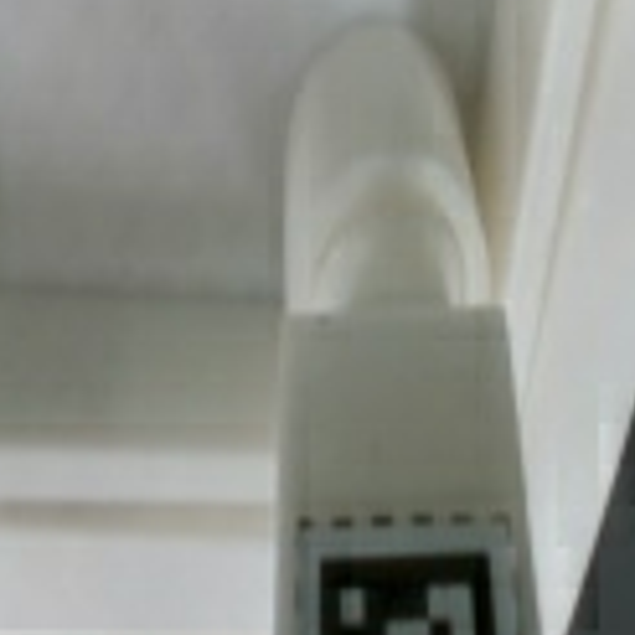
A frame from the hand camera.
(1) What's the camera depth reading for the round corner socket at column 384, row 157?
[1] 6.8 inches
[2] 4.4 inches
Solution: [2] 4.4 inches
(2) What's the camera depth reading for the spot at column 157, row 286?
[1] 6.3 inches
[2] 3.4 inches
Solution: [1] 6.3 inches
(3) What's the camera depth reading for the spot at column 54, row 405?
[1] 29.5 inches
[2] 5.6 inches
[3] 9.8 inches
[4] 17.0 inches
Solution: [2] 5.6 inches
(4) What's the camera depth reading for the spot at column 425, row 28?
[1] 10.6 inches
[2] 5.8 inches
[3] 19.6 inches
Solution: [2] 5.8 inches
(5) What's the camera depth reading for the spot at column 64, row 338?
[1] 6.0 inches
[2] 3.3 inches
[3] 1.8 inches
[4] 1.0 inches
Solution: [1] 6.0 inches
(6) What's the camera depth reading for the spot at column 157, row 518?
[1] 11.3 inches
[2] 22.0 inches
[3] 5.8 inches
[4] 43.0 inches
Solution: [3] 5.8 inches
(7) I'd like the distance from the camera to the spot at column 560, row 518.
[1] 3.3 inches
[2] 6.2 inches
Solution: [2] 6.2 inches
